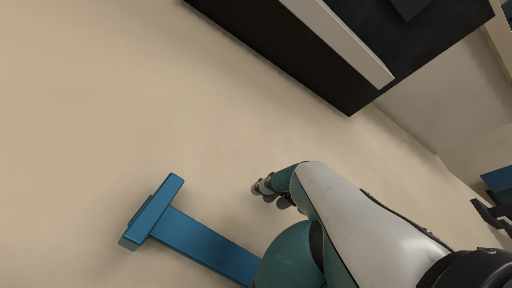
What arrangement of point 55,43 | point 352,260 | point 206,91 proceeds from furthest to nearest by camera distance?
point 206,91 > point 55,43 > point 352,260

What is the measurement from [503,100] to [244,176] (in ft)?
4.78

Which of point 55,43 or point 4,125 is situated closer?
point 4,125

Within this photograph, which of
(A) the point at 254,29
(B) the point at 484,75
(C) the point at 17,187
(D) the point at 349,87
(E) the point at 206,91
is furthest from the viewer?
(B) the point at 484,75

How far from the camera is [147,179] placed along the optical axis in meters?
0.19

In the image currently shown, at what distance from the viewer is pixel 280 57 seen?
51.8 cm

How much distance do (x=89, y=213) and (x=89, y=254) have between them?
1.17 inches

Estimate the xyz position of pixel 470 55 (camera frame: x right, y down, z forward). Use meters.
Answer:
(0.881, -0.364, 0.825)

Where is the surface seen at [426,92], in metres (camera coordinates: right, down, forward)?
(0.819, -0.247, 0.965)

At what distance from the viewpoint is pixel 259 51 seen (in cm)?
50.7

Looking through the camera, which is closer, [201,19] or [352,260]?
[352,260]

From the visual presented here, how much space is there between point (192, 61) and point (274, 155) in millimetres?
207

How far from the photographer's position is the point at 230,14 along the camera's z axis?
1.459 ft

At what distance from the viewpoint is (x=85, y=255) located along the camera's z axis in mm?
143

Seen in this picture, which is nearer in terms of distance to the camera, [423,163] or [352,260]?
[352,260]

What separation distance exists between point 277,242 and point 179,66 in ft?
0.98

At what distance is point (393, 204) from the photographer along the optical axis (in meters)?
0.51

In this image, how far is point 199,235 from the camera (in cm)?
18.7

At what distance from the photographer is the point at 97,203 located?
16.2 cm

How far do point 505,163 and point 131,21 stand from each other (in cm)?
467.9

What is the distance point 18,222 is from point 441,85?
1.34 meters

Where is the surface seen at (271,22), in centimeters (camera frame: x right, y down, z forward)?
(3.5, -27.5, 45.6)

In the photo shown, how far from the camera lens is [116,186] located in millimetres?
176
